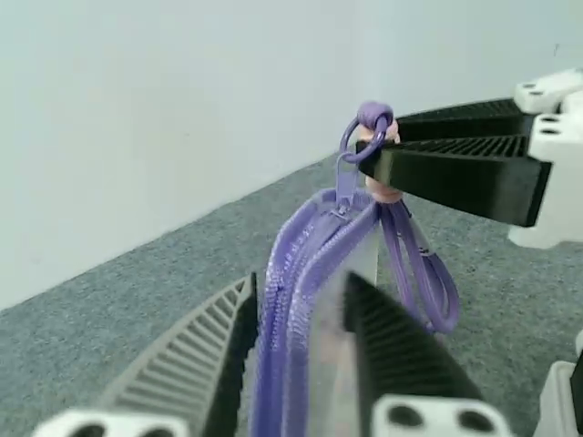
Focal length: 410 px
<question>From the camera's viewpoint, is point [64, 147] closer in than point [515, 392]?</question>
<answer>No.</answer>
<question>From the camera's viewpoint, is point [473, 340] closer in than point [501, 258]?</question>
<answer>Yes.</answer>
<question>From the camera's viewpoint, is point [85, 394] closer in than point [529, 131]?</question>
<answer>No.</answer>
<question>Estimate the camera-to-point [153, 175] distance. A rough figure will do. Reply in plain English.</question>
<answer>That's 57 cm.</answer>
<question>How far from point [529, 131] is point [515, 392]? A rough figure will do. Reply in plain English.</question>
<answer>That's roughly 25 cm.</answer>
